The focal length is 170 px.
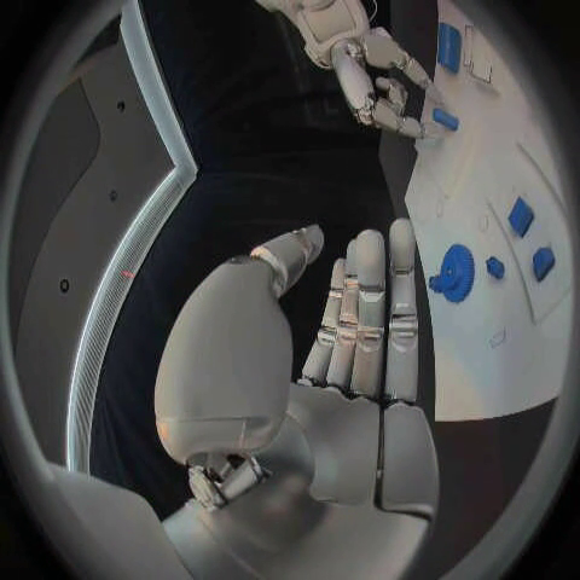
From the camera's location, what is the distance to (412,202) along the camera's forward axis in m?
0.30

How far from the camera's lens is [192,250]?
0.88 metres

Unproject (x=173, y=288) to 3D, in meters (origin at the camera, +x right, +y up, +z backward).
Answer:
(-0.696, 0.009, -0.813)

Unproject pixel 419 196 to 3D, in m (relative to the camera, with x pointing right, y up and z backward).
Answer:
(0.264, 0.155, -0.257)

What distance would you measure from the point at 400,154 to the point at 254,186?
0.84 metres

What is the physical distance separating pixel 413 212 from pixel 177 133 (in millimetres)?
1889

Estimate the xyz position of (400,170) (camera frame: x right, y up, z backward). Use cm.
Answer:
(31.4, 27.6, -36.6)

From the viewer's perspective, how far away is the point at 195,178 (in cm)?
126.8

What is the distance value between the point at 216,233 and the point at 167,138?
111.3 centimetres

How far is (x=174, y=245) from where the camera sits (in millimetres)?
953

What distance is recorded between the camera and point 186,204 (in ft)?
3.66

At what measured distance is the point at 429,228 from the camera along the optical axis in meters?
0.23

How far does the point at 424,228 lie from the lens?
0.25m

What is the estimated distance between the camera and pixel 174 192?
1123mm

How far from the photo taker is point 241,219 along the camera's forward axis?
0.87 meters
